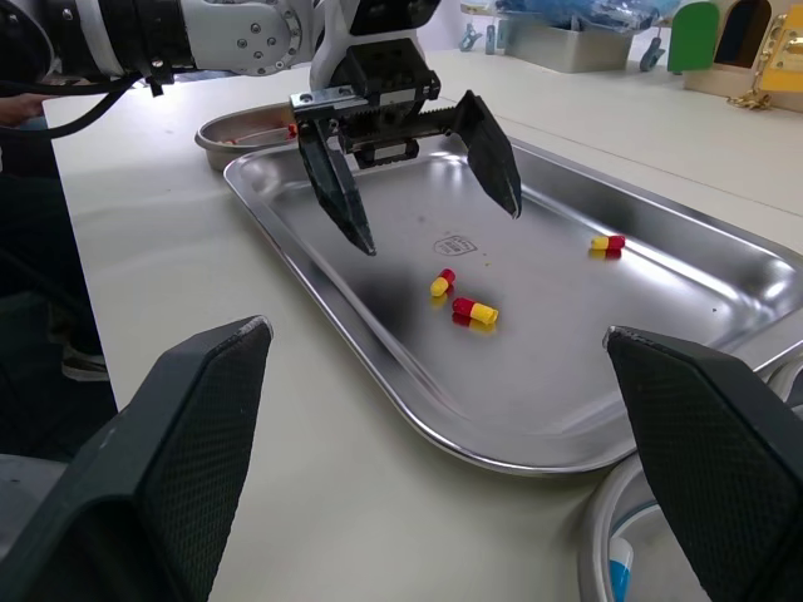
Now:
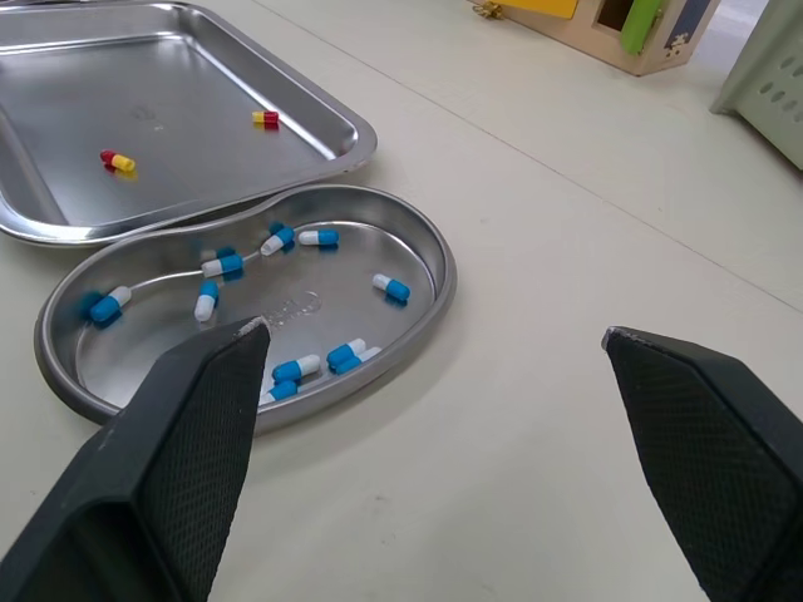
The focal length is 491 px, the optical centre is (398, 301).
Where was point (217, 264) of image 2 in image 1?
hidden
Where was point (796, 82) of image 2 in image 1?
out of view
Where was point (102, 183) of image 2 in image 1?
[464, 345]
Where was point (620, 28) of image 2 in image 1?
out of view
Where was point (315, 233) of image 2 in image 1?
out of view
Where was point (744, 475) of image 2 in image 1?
on the gripper
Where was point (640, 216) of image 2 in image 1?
out of view
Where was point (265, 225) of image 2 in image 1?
hidden
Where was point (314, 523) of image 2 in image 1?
out of view
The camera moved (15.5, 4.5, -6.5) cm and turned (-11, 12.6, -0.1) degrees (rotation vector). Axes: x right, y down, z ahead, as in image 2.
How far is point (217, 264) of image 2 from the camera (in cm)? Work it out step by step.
In image 1: hidden, so can't triangulate
Depth by eye: about 23.7 cm
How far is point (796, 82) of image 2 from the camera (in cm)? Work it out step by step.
In image 1: out of view, so can't triangulate
Depth by eye: about 38.7 cm
